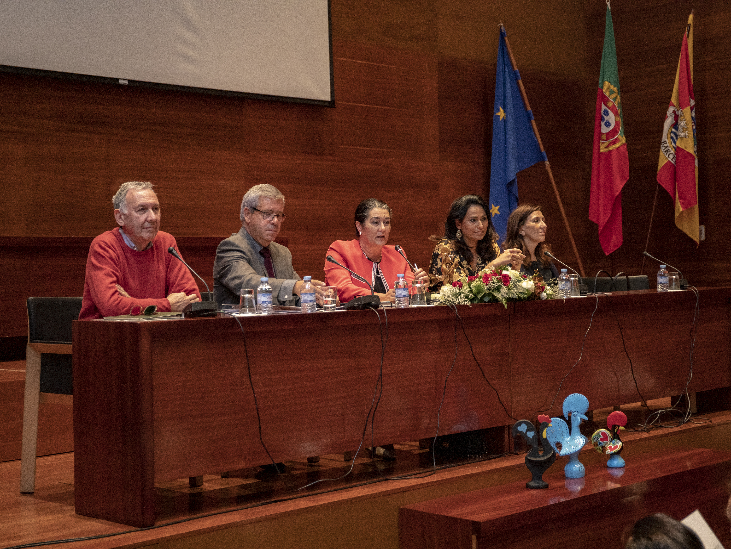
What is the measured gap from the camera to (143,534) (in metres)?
2.33

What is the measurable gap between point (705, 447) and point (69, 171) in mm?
3583

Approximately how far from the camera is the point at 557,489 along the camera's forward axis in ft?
9.61

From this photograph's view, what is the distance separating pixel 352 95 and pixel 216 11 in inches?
48.2

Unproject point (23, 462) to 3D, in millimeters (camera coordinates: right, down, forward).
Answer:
(-1161, 637, 2893)

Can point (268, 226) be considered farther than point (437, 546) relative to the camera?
Yes

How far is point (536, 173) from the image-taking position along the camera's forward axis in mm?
7227

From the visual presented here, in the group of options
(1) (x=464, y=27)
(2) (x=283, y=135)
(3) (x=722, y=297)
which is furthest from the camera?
(1) (x=464, y=27)

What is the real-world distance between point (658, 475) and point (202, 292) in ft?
8.44

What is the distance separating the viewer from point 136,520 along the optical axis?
2.41 metres

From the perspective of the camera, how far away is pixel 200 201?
5.27 meters

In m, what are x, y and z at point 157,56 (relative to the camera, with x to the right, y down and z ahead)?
(-1.21, -1.28, 4.98)

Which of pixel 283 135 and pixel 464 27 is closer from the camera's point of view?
pixel 283 135

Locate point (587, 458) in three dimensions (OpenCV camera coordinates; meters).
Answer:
(0.90, 0.74, 3.45)

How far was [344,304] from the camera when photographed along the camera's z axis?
3162 millimetres

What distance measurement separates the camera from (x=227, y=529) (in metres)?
2.42

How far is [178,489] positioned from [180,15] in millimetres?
3116

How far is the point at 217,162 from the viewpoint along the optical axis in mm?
5372

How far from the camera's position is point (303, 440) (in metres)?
2.79

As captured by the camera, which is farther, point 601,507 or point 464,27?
point 464,27

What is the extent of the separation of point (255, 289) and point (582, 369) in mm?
1463

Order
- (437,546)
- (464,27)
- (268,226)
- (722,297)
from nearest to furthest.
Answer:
(437,546), (268,226), (722,297), (464,27)

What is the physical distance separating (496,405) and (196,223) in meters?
2.61
